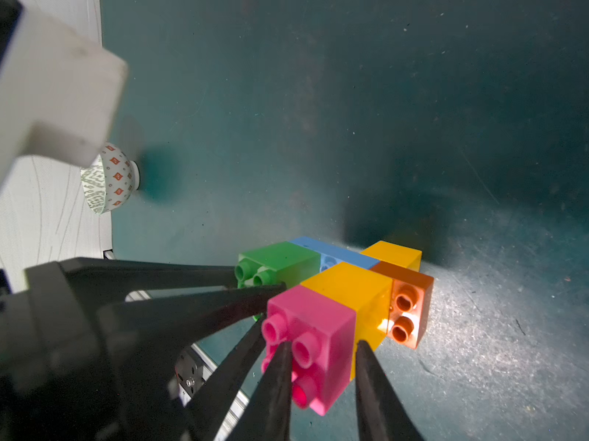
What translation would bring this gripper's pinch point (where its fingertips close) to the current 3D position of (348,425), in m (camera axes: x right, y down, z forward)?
(0.041, 0.127, 0.131)

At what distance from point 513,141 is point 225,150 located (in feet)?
0.850

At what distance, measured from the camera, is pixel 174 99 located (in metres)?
0.341

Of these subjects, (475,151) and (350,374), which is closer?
(350,374)

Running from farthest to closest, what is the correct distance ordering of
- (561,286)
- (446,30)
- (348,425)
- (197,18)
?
1. (197,18)
2. (348,425)
3. (446,30)
4. (561,286)

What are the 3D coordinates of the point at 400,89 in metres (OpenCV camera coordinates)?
(0.074, -0.084, 0.163)

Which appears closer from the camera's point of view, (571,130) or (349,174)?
(571,130)

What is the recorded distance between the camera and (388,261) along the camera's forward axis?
14.4 centimetres

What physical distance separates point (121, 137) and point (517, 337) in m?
0.577

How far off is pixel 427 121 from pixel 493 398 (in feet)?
0.570

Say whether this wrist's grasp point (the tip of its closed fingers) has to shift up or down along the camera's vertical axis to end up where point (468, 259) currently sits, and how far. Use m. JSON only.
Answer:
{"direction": "up", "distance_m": 0.026}

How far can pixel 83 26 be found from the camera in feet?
1.589

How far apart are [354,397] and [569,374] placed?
153 mm

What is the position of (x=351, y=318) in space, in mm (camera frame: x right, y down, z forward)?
(22, 35, 93)

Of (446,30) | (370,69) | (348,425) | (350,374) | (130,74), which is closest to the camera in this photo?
(350,374)

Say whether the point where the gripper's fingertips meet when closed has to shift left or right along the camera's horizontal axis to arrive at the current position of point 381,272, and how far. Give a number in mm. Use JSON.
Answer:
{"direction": "right", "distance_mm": 37}

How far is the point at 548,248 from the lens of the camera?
124mm

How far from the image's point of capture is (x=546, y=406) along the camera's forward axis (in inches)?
5.24

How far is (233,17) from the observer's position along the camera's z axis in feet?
0.847

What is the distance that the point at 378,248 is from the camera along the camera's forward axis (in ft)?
0.527

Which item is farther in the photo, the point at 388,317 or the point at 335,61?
the point at 335,61

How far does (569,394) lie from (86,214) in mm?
755

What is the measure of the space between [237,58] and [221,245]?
0.636 feet

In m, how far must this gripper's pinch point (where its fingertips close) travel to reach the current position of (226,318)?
0.043

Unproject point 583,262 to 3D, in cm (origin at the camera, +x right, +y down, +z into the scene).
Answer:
(15.2, 2.1, 11.6)

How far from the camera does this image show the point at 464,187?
5.77 inches

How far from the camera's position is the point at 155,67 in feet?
1.191
